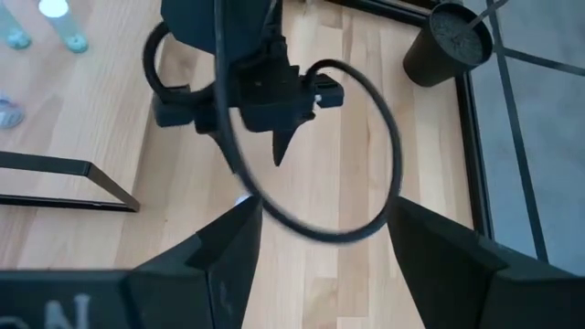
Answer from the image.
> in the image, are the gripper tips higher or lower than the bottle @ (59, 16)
lower
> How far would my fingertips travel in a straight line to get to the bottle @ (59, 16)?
around 14.3 inches
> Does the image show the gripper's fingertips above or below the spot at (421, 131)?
below
